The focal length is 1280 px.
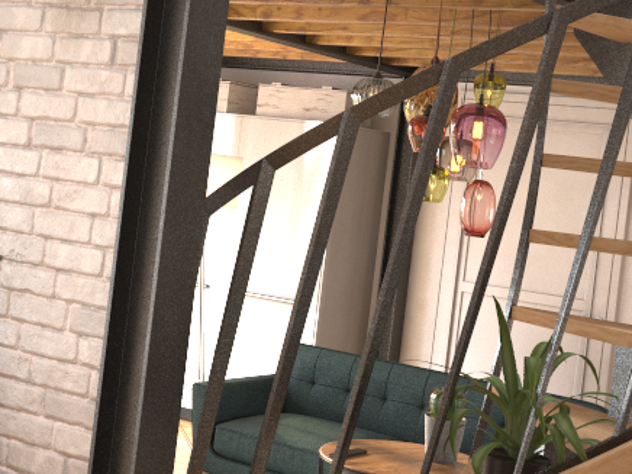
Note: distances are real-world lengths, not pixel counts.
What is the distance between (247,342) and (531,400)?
212 inches

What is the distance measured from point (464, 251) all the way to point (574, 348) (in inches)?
36.0

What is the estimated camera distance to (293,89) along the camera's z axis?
7985 millimetres

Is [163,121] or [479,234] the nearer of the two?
[163,121]

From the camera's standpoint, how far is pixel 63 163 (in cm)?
314

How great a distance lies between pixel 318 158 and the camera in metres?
7.79

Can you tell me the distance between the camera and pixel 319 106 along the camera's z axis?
25.9 feet

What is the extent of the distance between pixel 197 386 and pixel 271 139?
83.8 inches

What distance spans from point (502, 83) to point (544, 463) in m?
2.40

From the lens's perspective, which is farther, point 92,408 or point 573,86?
point 573,86

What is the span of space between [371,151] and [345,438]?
207 inches

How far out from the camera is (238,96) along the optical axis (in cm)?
829

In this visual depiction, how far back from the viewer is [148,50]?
114 inches

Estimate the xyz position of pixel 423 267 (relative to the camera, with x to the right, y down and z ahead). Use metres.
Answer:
(0.68, 0.19, 8.01)

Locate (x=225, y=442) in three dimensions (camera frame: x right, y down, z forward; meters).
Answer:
(-0.43, 0.99, 6.25)

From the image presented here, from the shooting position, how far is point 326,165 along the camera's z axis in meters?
7.75

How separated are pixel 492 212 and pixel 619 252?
62.7 inches

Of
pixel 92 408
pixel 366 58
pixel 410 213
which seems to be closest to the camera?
pixel 410 213

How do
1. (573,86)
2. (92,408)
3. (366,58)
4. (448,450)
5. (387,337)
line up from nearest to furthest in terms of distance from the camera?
(92,408), (573,86), (448,450), (366,58), (387,337)

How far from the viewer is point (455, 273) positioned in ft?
25.7

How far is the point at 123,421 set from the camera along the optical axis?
294 cm

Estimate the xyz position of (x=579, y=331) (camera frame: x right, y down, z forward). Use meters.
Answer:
(0.72, 0.26, 3.48)

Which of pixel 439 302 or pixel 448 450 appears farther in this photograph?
pixel 439 302
